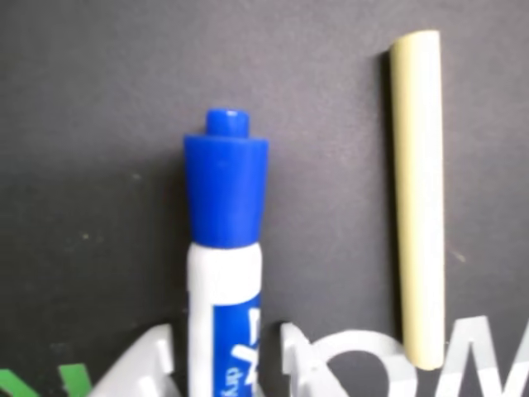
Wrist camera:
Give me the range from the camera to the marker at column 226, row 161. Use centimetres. 5.2
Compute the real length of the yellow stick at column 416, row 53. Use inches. 3.1
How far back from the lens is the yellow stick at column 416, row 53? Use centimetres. 5.7
